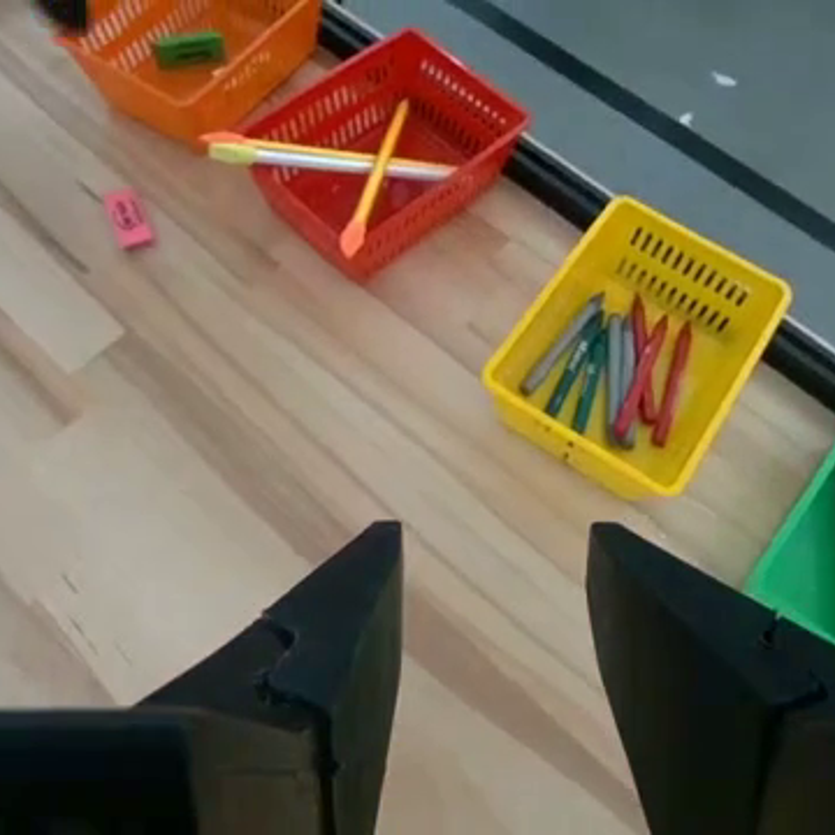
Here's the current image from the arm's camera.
Is the yellow bin located at <641, 256> within 5 cm of the gripper's line of approach? True or false? False
sideways move needed to align with the orange slotted plastic bin located at <193, 100>? Give it in cm. 15.6 cm left
To point my fingers straight at the orange slotted plastic bin located at <193, 100>, up or down in my image? Up
Which way, up or down in its own camera frame, should the end effector shift to point directly at the red slotted plastic bin located at <467, 124>? Up
How far must I push the gripper forward so the fingertips line up with the red slotted plastic bin located at <467, 124>? Give it in cm. About 43.6 cm
How far past the fingertips, in the pointing direction, is the orange slotted plastic bin located at <193, 100>? Give it in cm. About 40.1 cm
